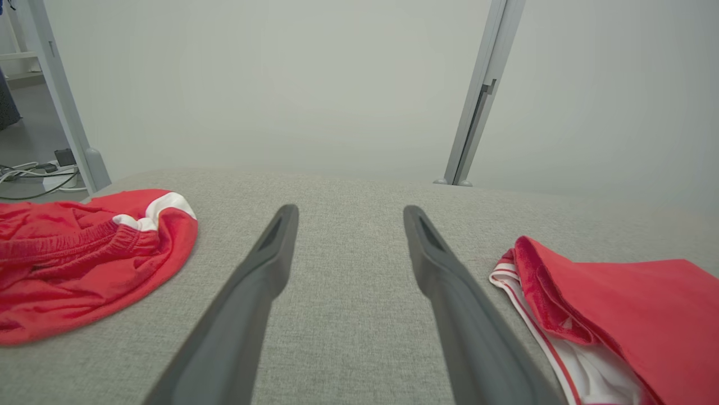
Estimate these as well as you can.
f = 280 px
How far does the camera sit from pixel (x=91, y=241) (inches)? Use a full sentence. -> In this image, the depth of pixel (x=91, y=241) is roughly 8.6 inches.
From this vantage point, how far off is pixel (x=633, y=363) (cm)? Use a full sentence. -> Pixel (x=633, y=363) sits 15.4 centimetres from the camera.
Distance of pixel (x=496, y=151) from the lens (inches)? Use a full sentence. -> The distance between the lens and pixel (x=496, y=151) is 28.1 inches.
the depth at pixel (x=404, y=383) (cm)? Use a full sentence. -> From the lens, pixel (x=404, y=383) is about 17.5 centimetres away.
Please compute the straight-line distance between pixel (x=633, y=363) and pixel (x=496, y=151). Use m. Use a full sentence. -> Pixel (x=496, y=151) lies at a distance from pixel (x=633, y=363) of about 0.631 metres.
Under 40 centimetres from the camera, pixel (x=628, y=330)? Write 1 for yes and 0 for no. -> 1
